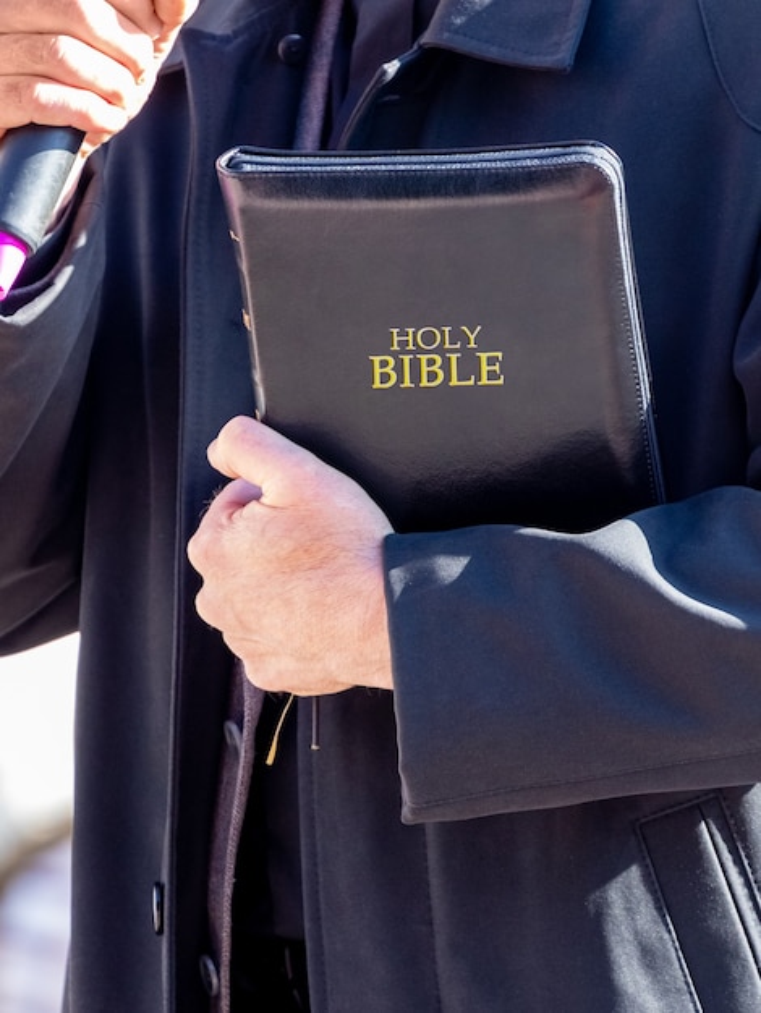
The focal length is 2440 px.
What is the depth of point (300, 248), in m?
0.91
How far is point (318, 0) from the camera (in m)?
1.12
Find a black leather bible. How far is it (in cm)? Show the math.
Position in the image: (450, 327)
Opposite edges: (217, 165), (661, 483)
Span in pixels = √((661 − 217)² + (483 − 165)²) = 546 px
Actual span ≈ 20.5 cm
Distance = focal length × actual span / span in pixels = 2440 × 20.5 / 546 = 91.6 cm
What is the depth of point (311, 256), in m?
0.91
